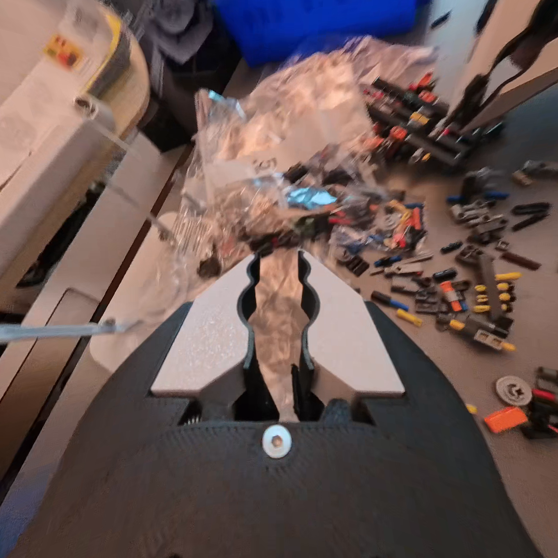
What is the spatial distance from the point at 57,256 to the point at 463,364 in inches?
55.48

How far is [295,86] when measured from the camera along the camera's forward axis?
1.049ft

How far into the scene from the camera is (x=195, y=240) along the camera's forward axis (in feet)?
0.95

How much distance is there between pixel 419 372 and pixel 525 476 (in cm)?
17.6

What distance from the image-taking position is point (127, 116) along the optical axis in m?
0.17

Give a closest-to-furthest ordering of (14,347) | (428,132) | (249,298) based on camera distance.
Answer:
(249,298) < (428,132) < (14,347)

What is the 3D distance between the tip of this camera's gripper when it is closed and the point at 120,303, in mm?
284

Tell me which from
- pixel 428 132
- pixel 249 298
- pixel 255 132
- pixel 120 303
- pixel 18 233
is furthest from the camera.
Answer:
pixel 120 303

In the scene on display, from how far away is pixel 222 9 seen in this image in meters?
0.35

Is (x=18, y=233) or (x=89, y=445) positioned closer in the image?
(x=89, y=445)

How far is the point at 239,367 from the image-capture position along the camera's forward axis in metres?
0.07

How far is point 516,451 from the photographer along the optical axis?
15.6cm

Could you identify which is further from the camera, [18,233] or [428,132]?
[428,132]

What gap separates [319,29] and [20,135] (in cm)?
40.6

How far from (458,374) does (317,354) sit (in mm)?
173

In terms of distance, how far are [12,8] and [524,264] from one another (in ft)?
1.25

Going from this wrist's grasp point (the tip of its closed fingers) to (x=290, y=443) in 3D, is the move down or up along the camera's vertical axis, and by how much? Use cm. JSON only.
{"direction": "down", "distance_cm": 5.0}

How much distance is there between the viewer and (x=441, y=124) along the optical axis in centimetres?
22.7

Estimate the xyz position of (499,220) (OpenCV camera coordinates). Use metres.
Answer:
(0.188, -0.050, 0.199)

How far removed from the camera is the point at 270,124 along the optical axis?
0.930ft

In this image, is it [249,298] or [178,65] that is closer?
[249,298]

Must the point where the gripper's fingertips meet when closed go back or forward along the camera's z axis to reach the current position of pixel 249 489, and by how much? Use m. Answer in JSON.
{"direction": "back", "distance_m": 0.109}

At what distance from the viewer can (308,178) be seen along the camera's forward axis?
0.832 ft

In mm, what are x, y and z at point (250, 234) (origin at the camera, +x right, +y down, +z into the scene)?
(-31, -48, 249)

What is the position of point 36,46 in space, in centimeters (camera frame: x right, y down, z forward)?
(-14.6, -14.0, 14.1)

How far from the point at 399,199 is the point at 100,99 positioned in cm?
26.3

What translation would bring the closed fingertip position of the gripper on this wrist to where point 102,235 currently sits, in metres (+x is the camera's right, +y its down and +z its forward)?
(-0.301, -0.059, 0.248)
